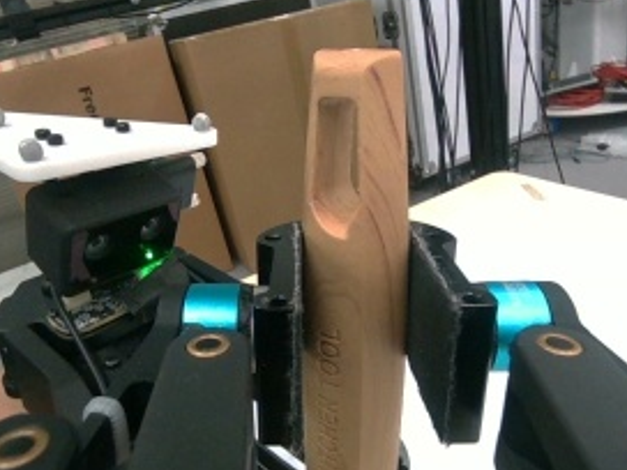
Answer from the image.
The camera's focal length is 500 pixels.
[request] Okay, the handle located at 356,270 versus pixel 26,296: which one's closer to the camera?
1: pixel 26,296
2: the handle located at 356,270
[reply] 2
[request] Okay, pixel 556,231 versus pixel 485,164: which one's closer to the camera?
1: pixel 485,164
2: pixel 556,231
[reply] 2
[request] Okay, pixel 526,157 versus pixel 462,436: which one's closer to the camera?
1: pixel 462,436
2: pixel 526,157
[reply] 1
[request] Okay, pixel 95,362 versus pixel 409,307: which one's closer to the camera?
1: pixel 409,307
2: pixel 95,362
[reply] 1
